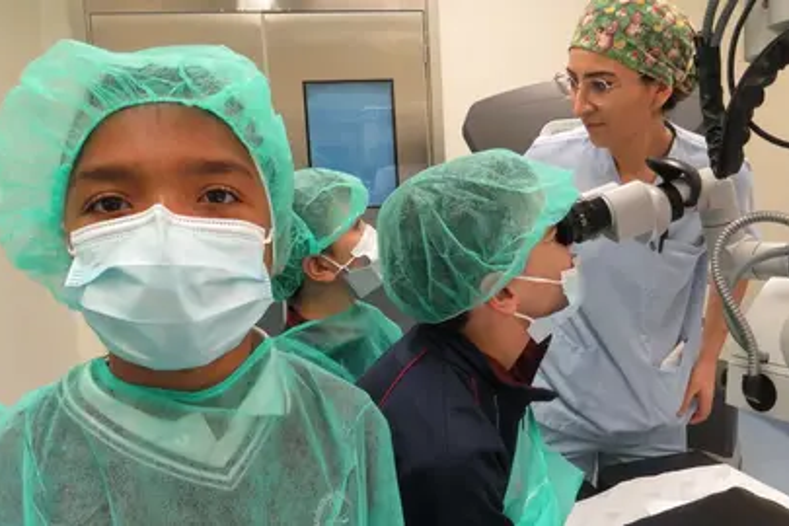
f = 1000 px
Of the eyeglasses and the white face mask at 170,285, nearest the camera position is the white face mask.
The camera depth at the point at 172,176 is 84.5 centimetres.
The light blue scrub top at 628,318 and the white face mask at 170,285 sit about 74.3 centimetres from each other.
In camera coordinates, the light blue scrub top at 628,318 has a depth of 139.6 centimetres.
In the real scene, the eyeglasses at 589,86 and the surgical hair net at 90,100 are separated by 73.5 centimetres, point to point.
